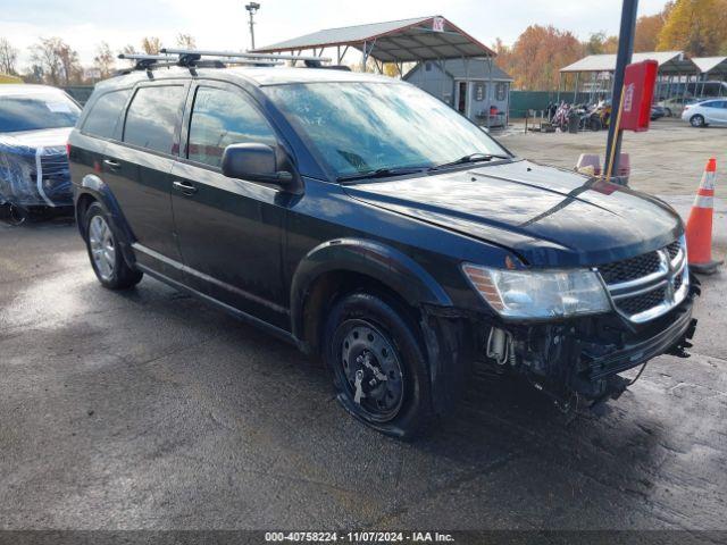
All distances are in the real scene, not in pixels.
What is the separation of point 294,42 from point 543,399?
70.8ft

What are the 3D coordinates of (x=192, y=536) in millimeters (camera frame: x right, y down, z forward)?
(-692, 1069, 2408)

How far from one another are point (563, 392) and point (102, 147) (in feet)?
13.5

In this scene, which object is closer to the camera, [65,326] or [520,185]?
[520,185]

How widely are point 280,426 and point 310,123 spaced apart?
1.68 m

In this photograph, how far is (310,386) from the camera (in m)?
3.63

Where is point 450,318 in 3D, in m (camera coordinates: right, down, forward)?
(0.37, 0.20, 2.55)

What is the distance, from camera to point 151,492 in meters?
2.68

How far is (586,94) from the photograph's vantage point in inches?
1972

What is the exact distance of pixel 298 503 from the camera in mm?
2596

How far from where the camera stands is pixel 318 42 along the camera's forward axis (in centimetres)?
2061

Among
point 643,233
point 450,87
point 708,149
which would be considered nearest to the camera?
point 643,233

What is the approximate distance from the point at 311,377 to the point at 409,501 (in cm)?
131

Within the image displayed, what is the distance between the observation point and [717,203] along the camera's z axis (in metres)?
9.23

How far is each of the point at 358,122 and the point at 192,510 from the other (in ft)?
7.35

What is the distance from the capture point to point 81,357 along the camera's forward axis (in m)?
4.09

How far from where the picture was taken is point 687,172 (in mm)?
13867

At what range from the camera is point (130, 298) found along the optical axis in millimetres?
5258

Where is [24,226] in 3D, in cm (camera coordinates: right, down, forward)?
(-481, -65, 844)

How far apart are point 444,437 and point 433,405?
38cm

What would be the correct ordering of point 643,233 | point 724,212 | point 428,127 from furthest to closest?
1. point 724,212
2. point 428,127
3. point 643,233

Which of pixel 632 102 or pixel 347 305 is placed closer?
pixel 347 305

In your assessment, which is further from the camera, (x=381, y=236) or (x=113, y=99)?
(x=113, y=99)
